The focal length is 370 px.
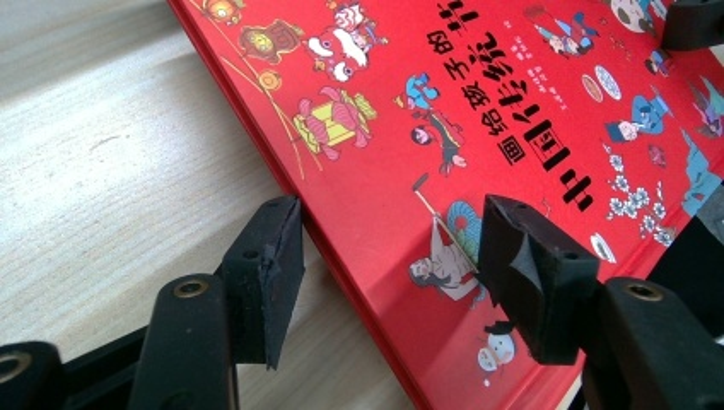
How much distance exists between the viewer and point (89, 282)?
0.11 m

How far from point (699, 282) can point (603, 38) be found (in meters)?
0.18

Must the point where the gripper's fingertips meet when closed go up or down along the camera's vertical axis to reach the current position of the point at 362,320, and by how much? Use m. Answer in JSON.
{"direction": "down", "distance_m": 0.021}

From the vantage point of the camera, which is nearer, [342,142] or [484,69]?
[342,142]

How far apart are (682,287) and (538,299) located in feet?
0.80

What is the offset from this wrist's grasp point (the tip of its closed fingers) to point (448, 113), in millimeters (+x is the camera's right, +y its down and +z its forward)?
(18, -36, 3)

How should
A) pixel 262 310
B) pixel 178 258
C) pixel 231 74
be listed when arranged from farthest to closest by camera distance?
pixel 178 258, pixel 231 74, pixel 262 310

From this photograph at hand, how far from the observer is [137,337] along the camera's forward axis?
64mm

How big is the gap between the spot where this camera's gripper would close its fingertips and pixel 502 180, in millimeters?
38

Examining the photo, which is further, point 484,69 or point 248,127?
point 484,69

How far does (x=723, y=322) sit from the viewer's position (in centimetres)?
23.6

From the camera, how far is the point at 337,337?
0.12 metres

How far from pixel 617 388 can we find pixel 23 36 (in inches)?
7.32

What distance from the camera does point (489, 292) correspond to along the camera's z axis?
0.318ft

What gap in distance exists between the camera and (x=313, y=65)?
0.332ft

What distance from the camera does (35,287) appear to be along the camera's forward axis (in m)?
0.10

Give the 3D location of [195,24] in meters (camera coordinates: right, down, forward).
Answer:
(-0.042, -0.046, 0.094)

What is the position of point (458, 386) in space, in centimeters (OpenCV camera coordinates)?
(2.3, 4.4, 8.9)

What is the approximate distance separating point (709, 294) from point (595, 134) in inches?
7.29

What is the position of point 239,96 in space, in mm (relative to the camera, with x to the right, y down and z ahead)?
(-30, -27, 92)

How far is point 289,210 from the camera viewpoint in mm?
85

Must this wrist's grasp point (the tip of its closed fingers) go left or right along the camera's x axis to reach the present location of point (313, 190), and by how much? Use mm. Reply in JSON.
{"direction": "left", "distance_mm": 21}

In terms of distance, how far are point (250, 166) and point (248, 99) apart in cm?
4.4

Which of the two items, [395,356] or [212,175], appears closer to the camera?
[395,356]

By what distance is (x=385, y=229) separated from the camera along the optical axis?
0.09m

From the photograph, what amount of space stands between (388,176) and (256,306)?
0.158 ft

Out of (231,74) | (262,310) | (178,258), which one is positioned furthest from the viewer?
(178,258)
